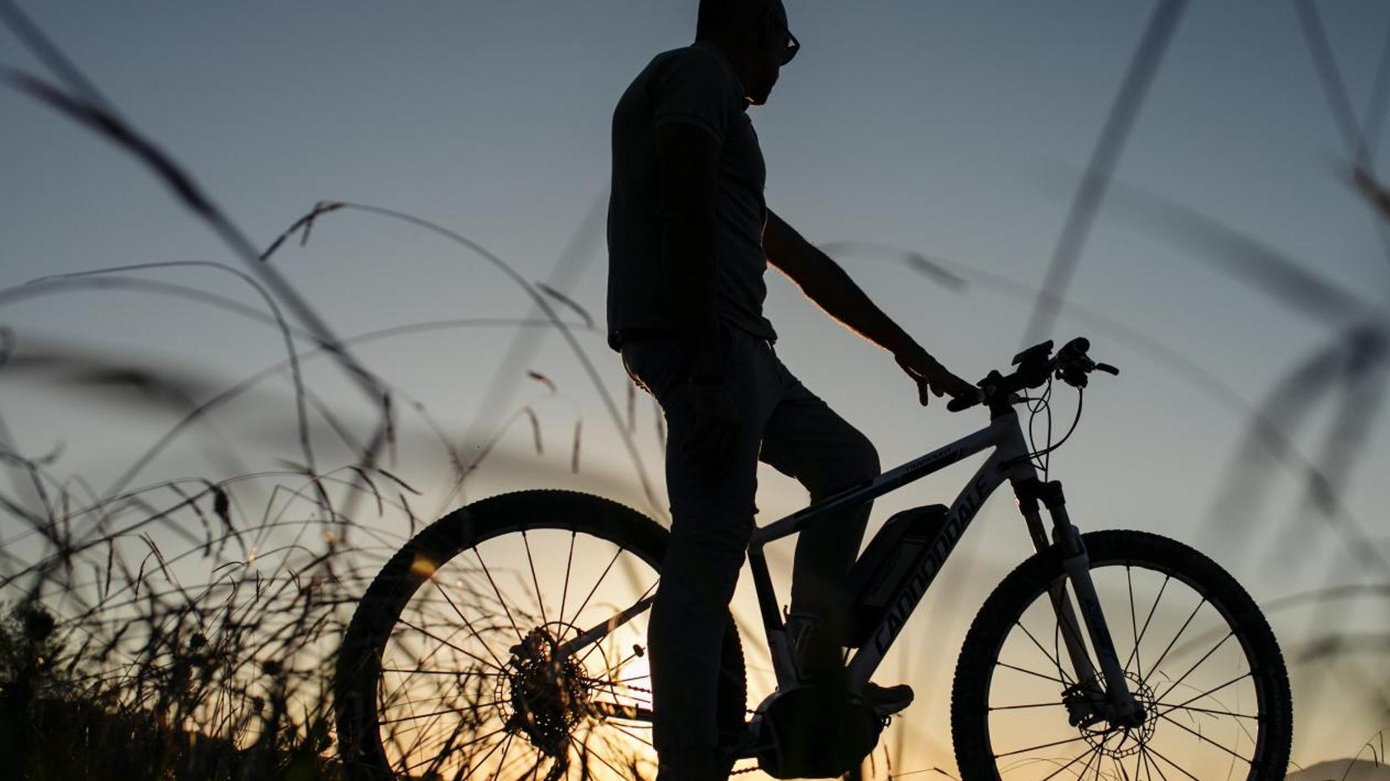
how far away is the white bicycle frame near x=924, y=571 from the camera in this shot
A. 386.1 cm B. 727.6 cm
A
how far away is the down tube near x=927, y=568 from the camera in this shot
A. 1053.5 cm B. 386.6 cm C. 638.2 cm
B
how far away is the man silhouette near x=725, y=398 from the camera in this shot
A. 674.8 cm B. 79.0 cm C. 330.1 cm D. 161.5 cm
C
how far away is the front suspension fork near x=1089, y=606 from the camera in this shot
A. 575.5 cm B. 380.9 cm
B
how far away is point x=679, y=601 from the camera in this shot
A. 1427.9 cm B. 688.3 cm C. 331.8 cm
C
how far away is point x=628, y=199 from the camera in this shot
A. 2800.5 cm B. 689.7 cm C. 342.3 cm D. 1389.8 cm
C
